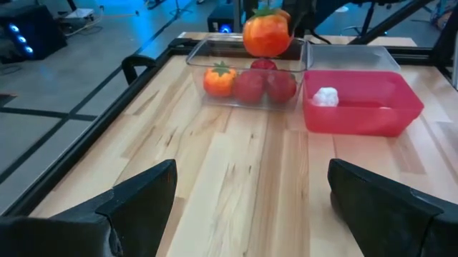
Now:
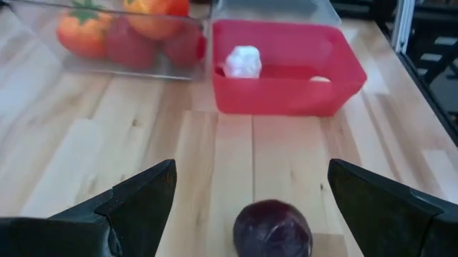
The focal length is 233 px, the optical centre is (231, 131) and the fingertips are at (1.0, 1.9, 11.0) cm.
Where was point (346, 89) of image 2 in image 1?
[406, 116]
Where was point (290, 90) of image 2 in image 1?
[363, 115]
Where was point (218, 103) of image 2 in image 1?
[307, 125]
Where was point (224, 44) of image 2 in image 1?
[311, 86]
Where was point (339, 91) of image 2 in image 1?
[401, 117]
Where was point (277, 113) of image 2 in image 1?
[351, 133]
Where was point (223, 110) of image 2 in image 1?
[311, 129]
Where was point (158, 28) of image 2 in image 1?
[266, 78]
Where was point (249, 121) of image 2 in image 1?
[331, 138]
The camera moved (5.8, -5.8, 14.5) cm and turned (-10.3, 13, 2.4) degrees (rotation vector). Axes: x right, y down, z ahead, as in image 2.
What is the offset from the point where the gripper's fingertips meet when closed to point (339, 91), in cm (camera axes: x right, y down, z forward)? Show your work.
Same point in image 1: (401, 117)
Lens distortion: small
Without the rotation = (401, 117) rotated by (10.3, -13, -2.4) degrees = (332, 73)
Shift in y = 73 − 91 = -18 px
Pixels from centre = 73 − 131 = -58 px
Depth = (focal length × move down − pixels from centre × move ahead) / shift = (233 × (-5.8) − (-58) × 14.5) / (-18) = (-1351.4 − (-841)) / (-18) = -510.4 / (-18) = 28.4 cm
Right of the camera ≈ 13.3 cm
Down from the camera ≈ -4.8 cm
From the fingertips = (right, down, depth) − fingertips = (13.3, -4.8, 28.4) − (1.0, 1.9, 11.0) = (12.3, -6.7, 17.4) cm
Between the fingers? no
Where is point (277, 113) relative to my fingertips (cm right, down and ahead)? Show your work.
Same point in image 1: (351, 133)
Lens distortion: small
Without the rotation = (351, 133) rotated by (10.3, -13, -2.4) degrees = (291, 89)
Shift in y = 89 − 113 = -24 px
Pixels from centre = 89 − 131 = -42 px
Depth = (focal length × move down − pixels from centre × move ahead) / shift = (233 × (-5.8) − (-42) × 14.5) / (-24) = (-1351.4 − (-609)) / (-24) = -742.4 / (-24) = 30.9 cm
Right of the camera = (x − centre x) × depth / focal length = (277 − 231) × 30.9 / 233 = 6.1 cm
Down from the camera = (y − centre y) × depth / focal length = (113 − 131) × 30.9 / 233 = -2.4 cm
From the fingertips = (right, down, depth) − fingertips = (6.1, -2.4, 30.9) − (1.0, 1.9, 11.0) = (5.1, -4.3, 19.9) cm
Between the fingers? no
